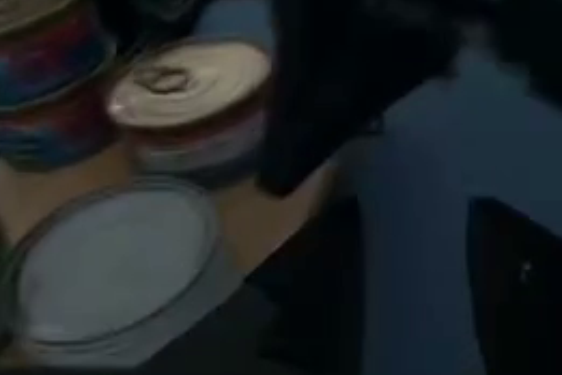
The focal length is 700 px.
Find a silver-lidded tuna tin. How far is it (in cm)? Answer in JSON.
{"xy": [125, 270], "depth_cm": 25.2}
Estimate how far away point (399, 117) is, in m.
0.441
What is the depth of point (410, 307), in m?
0.314
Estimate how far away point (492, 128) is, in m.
0.415
